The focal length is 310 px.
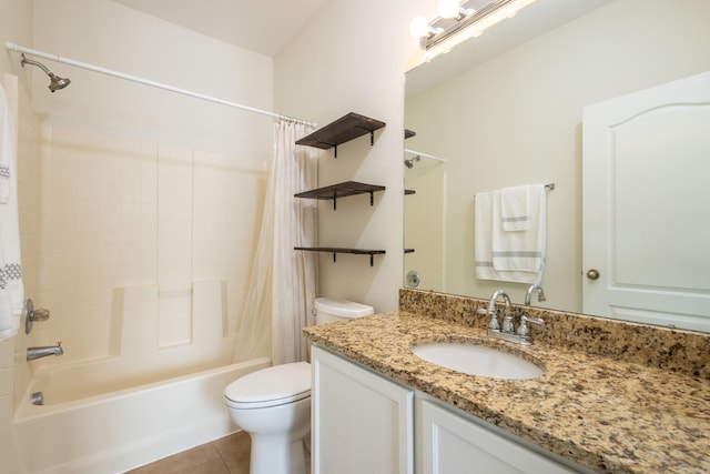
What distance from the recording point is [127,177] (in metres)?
2.12

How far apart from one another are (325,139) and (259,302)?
113 cm

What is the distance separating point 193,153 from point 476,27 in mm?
2042

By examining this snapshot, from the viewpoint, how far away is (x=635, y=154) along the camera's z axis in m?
0.86

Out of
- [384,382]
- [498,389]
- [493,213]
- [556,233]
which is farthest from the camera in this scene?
[493,213]

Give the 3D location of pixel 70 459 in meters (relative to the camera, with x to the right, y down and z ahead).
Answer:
(-1.34, 1.05, 1.48)

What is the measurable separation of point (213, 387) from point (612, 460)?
195 cm

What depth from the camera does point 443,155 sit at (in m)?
1.36

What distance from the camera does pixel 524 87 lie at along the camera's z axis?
1104 mm

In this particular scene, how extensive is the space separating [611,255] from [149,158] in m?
2.61

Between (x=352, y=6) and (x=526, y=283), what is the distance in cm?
178

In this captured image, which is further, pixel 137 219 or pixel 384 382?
pixel 137 219

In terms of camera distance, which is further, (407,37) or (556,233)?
(407,37)

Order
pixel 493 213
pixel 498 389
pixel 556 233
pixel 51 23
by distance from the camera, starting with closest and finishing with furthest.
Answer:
1. pixel 498 389
2. pixel 556 233
3. pixel 493 213
4. pixel 51 23

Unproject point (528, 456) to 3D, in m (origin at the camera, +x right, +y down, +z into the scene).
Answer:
(0.31, 0.39, 0.56)

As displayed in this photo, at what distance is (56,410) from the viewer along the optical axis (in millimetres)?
1431

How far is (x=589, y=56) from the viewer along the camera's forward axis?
942 millimetres

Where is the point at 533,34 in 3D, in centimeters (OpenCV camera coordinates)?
(62, -70, 109)

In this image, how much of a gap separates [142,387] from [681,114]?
244 cm

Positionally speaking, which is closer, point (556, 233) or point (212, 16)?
point (556, 233)

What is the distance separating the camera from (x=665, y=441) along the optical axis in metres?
0.50

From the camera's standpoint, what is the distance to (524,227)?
1113 mm

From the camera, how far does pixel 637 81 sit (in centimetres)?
86
